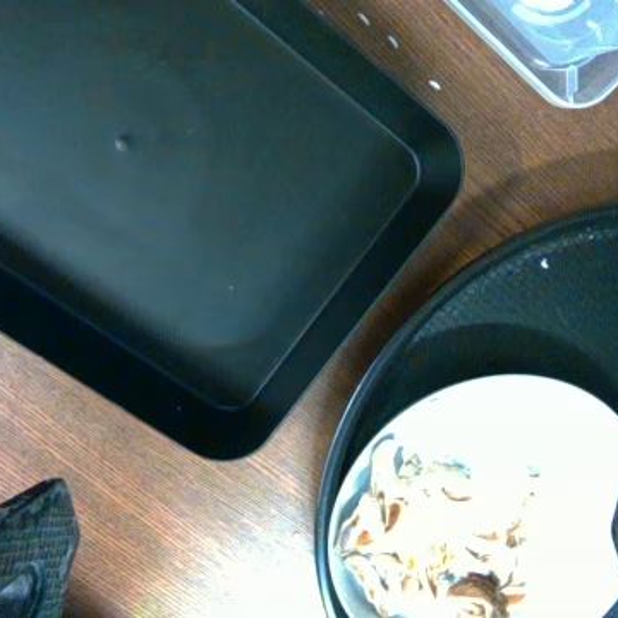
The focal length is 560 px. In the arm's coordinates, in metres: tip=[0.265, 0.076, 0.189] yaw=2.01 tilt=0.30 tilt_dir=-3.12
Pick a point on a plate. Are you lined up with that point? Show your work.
Plate: at (555, 431)
Spot straight below the gripper: (302, 304)
Error right in the picture ≈ 0.142 m
Error up in the picture ≈ -0.074 m
Picture right, in the arm's axes = (cos(yaw), sin(yaw)) = (cos(2.01), sin(2.01)) = (-0.425, 0.905)
Picture up, in the arm's axes = (-sin(yaw), cos(yaw)) = (-0.905, -0.425)
Move = error right * picture right + error up * picture up = 0.142 * (-0.425, 0.905) + (-0.074) * (-0.905, -0.425) = (0.007, 0.160) m
Target = tip + move = (0.265, 0.076) + (0.007, 0.160) = (0.272, 0.236) m
Length of the move = sqrt(0.007^2 + 0.160^2) = 0.160 m
Lined up (within 0.02 m)? 0.160 >= 0.02, so no
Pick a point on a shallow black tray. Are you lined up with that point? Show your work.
Shallow black tray: at (127, 191)
Spot straight below the gripper: (302, 304)
Error right in the picture ≈ -0.084 m
Error up in the picture ≈ 0.057 m
Picture right, in the arm's axes = (cos(yaw), sin(yaw)) = (cos(2.01), sin(2.01)) = (-0.425, 0.905)
Picture up, in the arm's axes = (-sin(yaw), cos(yaw)) = (-0.905, -0.425)
Move = error right * picture right + error up * picture up = -0.084 * (-0.425, 0.905) + 0.057 * (-0.905, -0.425) = (-0.016, -0.100) m
Target = tip + move = (0.265, 0.076) + (-0.016, -0.100) = (0.249, -0.024) m
Length of the move = sqrt((-0.016)^2 + (-0.100)^2) = 0.101 m
Lined up (within 0.02 m)? 0.101 >= 0.02, so no
